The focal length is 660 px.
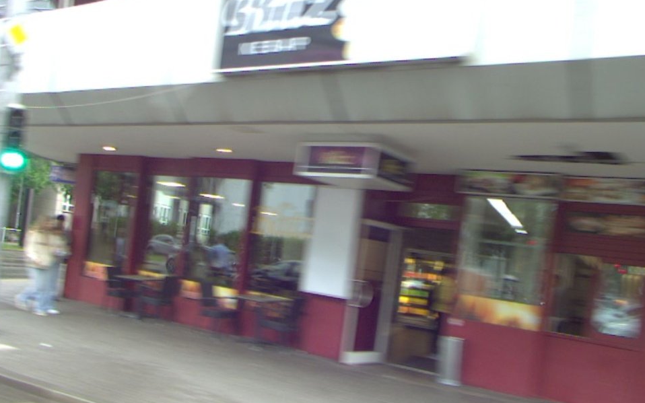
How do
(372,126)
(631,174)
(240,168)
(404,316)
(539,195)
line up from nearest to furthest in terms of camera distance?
(372,126) < (631,174) < (539,195) < (240,168) < (404,316)

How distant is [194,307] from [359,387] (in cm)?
438

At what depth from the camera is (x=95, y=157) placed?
44.6 feet

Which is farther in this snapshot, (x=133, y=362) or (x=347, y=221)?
(x=347, y=221)

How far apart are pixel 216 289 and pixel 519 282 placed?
8091 millimetres

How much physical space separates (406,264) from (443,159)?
8.77 m

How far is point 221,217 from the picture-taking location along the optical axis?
2028cm

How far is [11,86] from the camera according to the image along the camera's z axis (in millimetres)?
8840

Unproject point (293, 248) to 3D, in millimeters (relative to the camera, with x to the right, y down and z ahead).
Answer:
(-1259, 1909, 27719)

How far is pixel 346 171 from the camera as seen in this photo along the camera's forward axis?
7.97m

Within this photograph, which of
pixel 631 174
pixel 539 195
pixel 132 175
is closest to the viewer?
pixel 631 174

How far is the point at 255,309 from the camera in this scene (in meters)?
11.1

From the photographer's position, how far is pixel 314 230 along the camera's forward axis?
10.3 metres

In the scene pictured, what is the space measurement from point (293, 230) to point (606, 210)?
4.59 m

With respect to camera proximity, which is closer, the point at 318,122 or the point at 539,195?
the point at 318,122

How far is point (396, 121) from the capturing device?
695 centimetres

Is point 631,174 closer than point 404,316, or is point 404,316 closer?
point 631,174

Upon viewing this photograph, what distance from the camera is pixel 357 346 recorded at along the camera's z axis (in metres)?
10.0

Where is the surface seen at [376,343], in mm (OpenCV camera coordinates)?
(836, 2172, 10512)

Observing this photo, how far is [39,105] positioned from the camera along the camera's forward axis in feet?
32.8

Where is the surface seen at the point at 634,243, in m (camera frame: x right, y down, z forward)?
(3.84, 0.52, 8.57)

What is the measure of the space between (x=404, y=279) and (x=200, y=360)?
9.53m

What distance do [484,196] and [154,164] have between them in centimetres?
657
